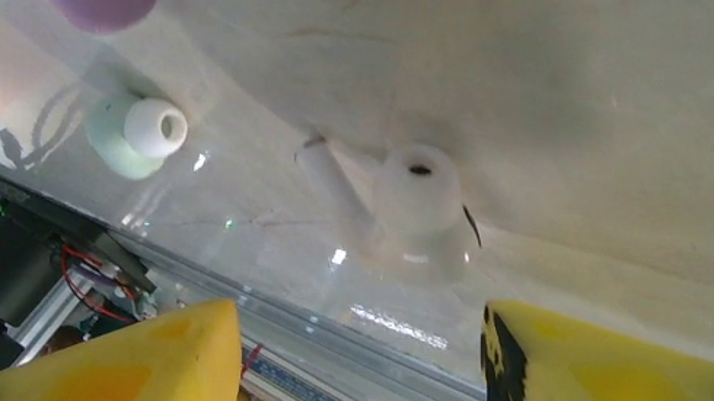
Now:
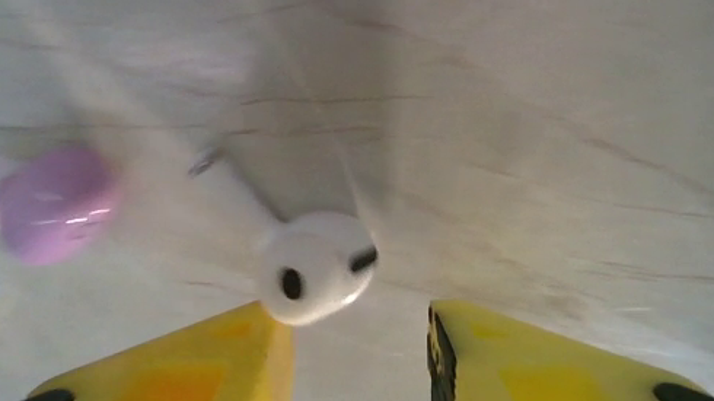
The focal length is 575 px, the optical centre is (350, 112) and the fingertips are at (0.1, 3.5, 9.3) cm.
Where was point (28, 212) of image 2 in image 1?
out of view
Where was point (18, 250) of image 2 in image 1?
[72, 17]
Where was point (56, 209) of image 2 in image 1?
out of view
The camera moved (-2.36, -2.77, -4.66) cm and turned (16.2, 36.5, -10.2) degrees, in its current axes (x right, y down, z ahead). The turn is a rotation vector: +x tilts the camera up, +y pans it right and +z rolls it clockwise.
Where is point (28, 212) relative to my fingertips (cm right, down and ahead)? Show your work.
In image 1: out of view, so can't triangulate
Depth by eye ≈ 8.6 cm
Right of the camera = (x - centre x) × depth / focal length = (28 - 350) × 8.6 / 575 = -4.8 cm
Down from the camera = (y - centre y) × depth / focal length = (212 - 112) × 8.6 / 575 = 1.5 cm
From the fingertips = (right, down, depth) - fingertips = (-4.8, 1.5, 8.6) - (0.1, 3.5, 9.3) = (-4.9, -2.0, -0.7) cm
Is that point where the fingertips would close? no
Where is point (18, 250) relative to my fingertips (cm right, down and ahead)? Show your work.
In image 1: (72, 17)
Lens distortion: small
Corrected for the turn = (72, 17) rotated by (-16.2, -36.5, 10.2) degrees = (-674, 36)
Shift in x = -674 - 18 = -692 px
Pixels from centre = -674 - 350 = -1024 px
Depth = (focal length × move right - pixels from centre × move ahead) / shift = (575 × (-2.36) - (-1024) × (-4.66)) / (-692) = (-1357 - 4771.84) / (-692) = -6128.84 / (-692) = 8.9 cm
Right of the camera = (x - centre x) × depth / focal length = (18 - 350) × 8.9 / 575 = -5.1 cm
Down from the camera = (y - centre y) × depth / focal length = (250 - 112) × 8.9 / 575 = 2.1 cm
From the fingertips = (right, down, depth) - fingertips = (-5.1, 2.1, 8.9) - (0.1, 3.5, 9.3) = (-5.2, -1.4, -0.4) cm
Is that point where the fingertips would close? no
